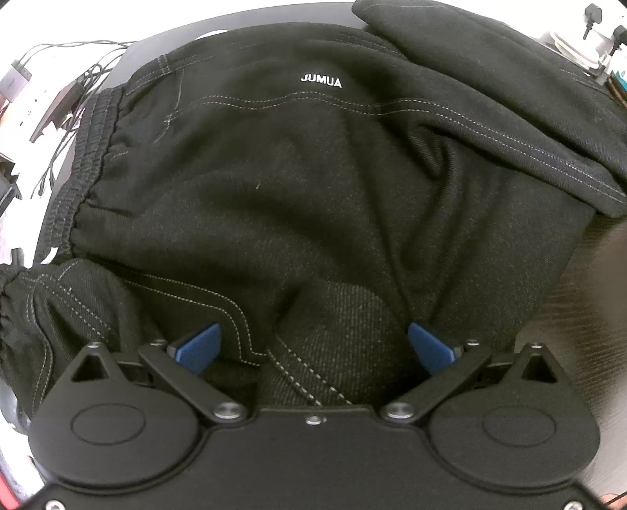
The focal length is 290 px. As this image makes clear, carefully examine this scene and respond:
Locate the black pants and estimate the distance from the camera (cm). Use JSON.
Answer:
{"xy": [298, 188], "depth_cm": 15.3}

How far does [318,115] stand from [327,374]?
0.146 metres

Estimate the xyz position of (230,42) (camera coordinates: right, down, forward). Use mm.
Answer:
(-74, -186, 197)

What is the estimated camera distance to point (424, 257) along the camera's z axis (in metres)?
0.145

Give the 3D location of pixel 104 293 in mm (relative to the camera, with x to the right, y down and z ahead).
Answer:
(-117, 21, 131)

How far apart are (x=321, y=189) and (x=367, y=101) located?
0.077 meters

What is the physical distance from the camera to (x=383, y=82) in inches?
6.78

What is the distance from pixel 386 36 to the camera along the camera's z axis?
0.196 m

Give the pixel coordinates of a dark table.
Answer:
(580, 298)

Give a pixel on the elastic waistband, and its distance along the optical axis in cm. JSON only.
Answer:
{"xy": [84, 173], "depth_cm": 17.3}

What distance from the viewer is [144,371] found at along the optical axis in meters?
0.080

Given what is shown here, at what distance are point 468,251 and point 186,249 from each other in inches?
5.93

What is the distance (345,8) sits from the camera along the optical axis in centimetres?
23.0

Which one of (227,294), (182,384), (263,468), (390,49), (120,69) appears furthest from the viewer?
(120,69)

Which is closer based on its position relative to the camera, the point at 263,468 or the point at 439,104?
the point at 263,468

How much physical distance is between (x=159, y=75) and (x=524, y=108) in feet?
0.994

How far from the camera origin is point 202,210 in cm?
14.9

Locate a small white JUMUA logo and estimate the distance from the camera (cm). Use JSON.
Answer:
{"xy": [320, 79], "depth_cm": 17.7}

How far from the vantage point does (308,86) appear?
0.175 meters

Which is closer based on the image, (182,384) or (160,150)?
(182,384)

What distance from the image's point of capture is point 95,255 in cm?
14.6
